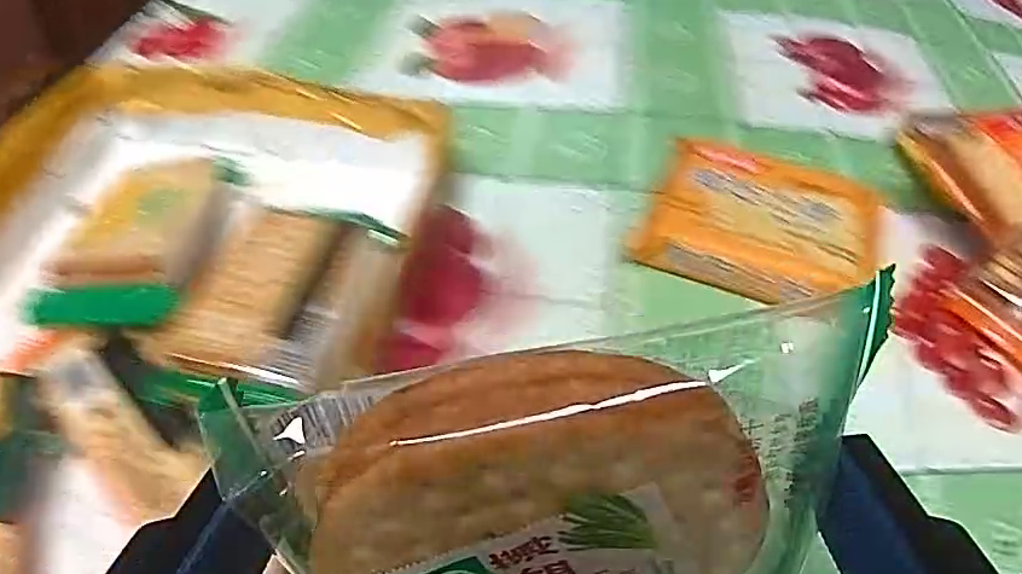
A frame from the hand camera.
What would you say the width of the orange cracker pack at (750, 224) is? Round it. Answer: 0.09 meters.
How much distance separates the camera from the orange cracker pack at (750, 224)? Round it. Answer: 0.27 meters.
